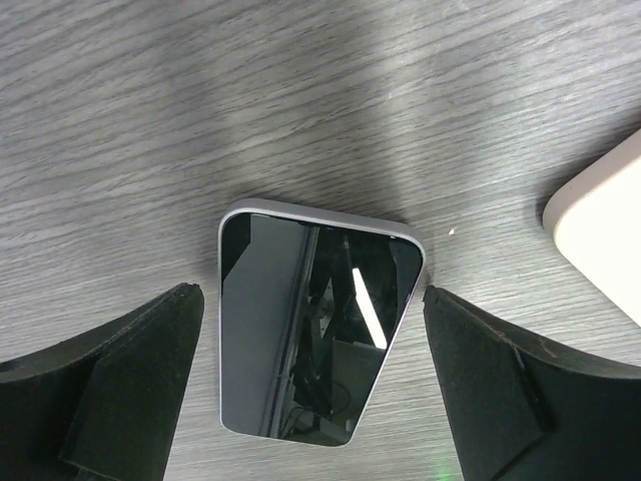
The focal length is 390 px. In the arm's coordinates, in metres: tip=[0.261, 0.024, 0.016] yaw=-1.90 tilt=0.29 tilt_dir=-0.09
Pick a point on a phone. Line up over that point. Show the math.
Phone: at (316, 285)
Spot straight below the gripper: (312, 290)
Gap right in the image ≈ 0.002 m
Gap up in the image ≈ 0.005 m
Image right, in the arm's axes = (cos(yaw), sin(yaw)) = (cos(-1.90), sin(-1.90)) = (-0.323, -0.946)
Image up, in the arm's axes = (-sin(yaw), cos(yaw)) = (0.946, -0.323)
Move = gap right × image right + gap up × image up = 0.002 × (-0.323, -0.946) + 0.005 × (0.946, -0.323) = (0.004, -0.004) m
Target = tip + move = (0.261, 0.024) + (0.004, -0.004) = (0.265, 0.020) m
Length of the move = √(0.004² + (-0.004)²) = 0.006 m
Lined up before moving (within 0.02 m)? 0.006 < 0.02, so yes
